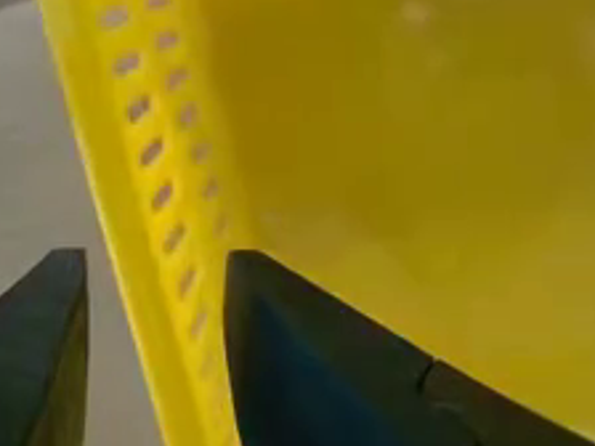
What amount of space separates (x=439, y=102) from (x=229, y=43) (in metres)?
0.043

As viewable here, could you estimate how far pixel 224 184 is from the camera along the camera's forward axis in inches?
7.17

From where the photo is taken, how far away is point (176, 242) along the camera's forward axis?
0.139m

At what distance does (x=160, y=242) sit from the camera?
13.0 cm

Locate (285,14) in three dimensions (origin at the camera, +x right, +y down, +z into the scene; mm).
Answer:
(-3, -42, 173)

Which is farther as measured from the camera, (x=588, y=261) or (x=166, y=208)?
(x=588, y=261)

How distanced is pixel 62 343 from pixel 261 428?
0.026 meters

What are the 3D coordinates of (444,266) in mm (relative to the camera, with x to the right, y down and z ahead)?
(29, 9, 193)

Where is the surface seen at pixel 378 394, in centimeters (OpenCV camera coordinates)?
(0.6, 1.3, 7.3)

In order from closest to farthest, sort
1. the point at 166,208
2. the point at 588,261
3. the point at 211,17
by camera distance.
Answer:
1. the point at 166,208
2. the point at 211,17
3. the point at 588,261

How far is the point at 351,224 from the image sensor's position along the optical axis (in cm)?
18.9

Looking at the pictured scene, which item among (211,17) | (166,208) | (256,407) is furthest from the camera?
(211,17)

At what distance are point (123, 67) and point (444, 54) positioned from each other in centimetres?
7.4

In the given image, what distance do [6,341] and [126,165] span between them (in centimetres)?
5.1

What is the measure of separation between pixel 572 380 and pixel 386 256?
0.153ft

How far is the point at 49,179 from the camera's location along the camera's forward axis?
188mm

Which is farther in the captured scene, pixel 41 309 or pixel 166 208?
pixel 166 208

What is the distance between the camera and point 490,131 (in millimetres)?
184

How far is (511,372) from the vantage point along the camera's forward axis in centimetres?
20.0

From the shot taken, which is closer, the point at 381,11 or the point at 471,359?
the point at 381,11

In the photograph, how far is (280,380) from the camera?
87 mm

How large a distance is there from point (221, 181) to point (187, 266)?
0.134ft

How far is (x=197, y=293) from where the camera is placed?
0.475 ft
